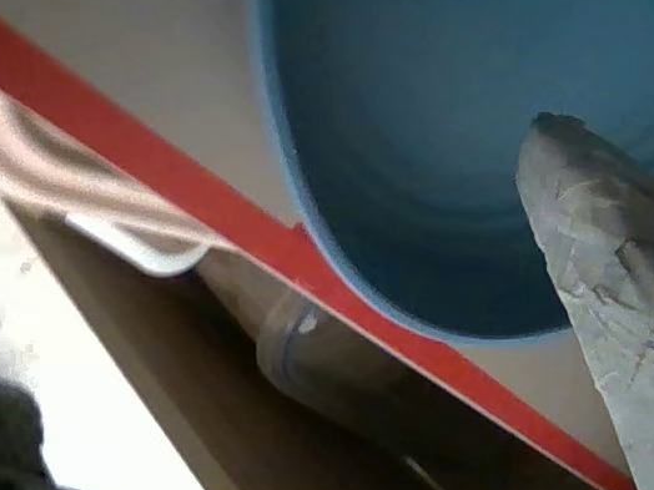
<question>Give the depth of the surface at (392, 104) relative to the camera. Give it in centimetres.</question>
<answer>around 17.8 centimetres</answer>
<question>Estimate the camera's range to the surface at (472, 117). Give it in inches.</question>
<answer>around 7.7 inches</answer>
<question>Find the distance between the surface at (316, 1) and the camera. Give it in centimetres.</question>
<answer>around 15.0 centimetres</answer>
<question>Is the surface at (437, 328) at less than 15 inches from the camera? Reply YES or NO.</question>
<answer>YES</answer>
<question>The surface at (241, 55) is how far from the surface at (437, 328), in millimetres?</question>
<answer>around 70 millimetres</answer>
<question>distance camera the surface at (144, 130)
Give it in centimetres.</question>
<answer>around 14.0 centimetres</answer>
